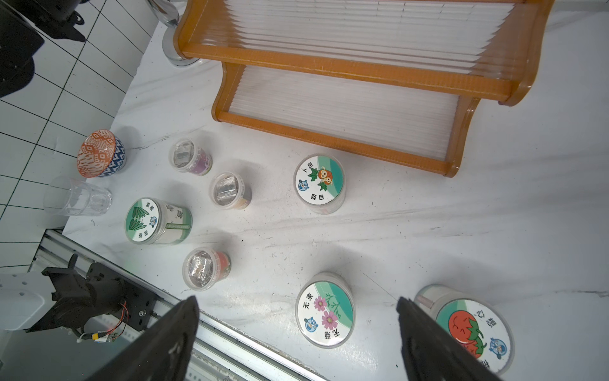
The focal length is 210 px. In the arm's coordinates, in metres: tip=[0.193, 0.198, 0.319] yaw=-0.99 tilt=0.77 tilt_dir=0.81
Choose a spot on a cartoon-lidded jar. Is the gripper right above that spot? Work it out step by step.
Cartoon-lidded jar: pixel (320, 185)
Where the gripper would land: (331, 274)
Gap right in the picture ~ -0.011 m
Gap up in the picture ~ 0.123 m
Picture right, in the arm's axes = (cos(yaw), sin(yaw)) = (cos(-0.99), sin(-0.99)) = (0.549, -0.836)
Picture up, in the arm's axes = (-sin(yaw), cos(yaw)) = (0.836, 0.549)
Move = gap right * picture right + gap up * picture up = -0.011 * (0.549, -0.836) + 0.123 * (0.836, 0.549) = (0.097, 0.077) m
New position = tip + move = (0.193, 0.198) + (0.097, 0.077) = (0.290, 0.275) m
Length of the move = sqrt(0.097**2 + 0.077**2) = 0.124 m
Lined up (within 0.02 m)? 0.124 >= 0.02, so no
